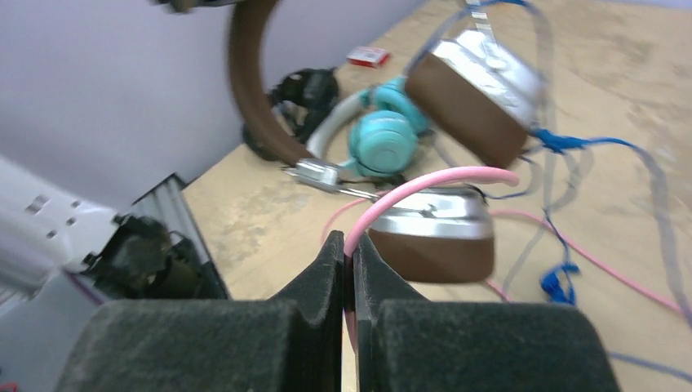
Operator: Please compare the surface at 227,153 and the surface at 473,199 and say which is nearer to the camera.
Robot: surface at 473,199
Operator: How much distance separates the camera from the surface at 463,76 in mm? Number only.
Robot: 162
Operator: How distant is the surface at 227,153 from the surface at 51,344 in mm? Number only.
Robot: 416
